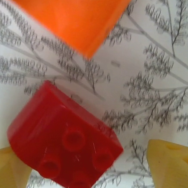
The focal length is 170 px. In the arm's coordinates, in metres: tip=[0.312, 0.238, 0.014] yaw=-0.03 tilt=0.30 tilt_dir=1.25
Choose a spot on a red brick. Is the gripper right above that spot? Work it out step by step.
Red brick: pixel (64, 142)
Spot straight below the gripper: (89, 148)
Error right in the picture ≈ -0.011 m
Error up in the picture ≈ 0.015 m
Picture right, in the arm's axes = (cos(yaw), sin(yaw)) = (cos(-0.03), sin(-0.03)) = (1.000, -0.030)
Picture up, in the arm's axes = (-sin(yaw), cos(yaw)) = (0.030, 1.000)
Move = error right × picture right + error up × picture up = -0.011 × (1.000, -0.030) + 0.015 × (0.030, 1.000) = (-0.011, 0.015) m
Target = tip + move = (0.312, 0.238) + (-0.011, 0.015) = (0.301, 0.253) m
Distance to move = √((-0.011)² + 0.015²) = 0.019 m
Lined up (within 0.02 m)? 0.019 < 0.02, so yes
